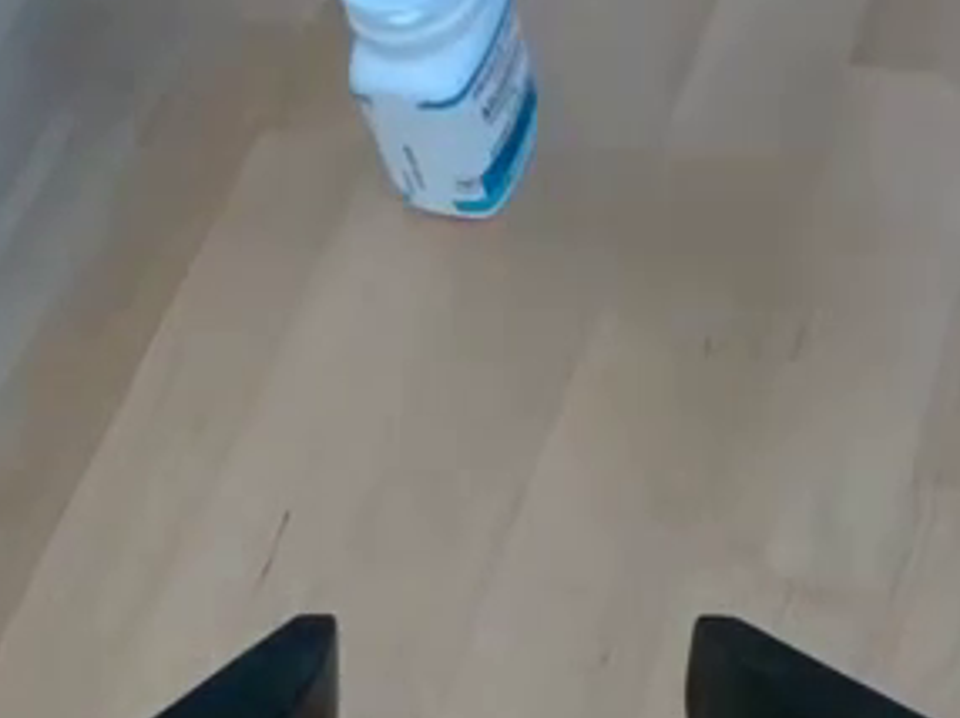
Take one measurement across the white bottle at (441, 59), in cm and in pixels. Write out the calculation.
Actual span ≈ 5.3 cm
Endpoints: (350, 82), (520, 41)
Span in pixels = √((520 - 350)² + (82 - 41)²) = 175 px
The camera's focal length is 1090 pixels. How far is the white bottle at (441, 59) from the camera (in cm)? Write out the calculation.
Depth = focal length × actual span / span in pixels = 1090 × 5.3 / 175 = 33.0 cm
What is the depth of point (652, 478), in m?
0.299
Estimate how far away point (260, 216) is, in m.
0.373
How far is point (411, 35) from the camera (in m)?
0.300
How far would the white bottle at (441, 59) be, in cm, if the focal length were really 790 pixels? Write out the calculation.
Depth = focal length × actual span / span in pixels = 790 × 5.3 / 175 = 23.9 cm
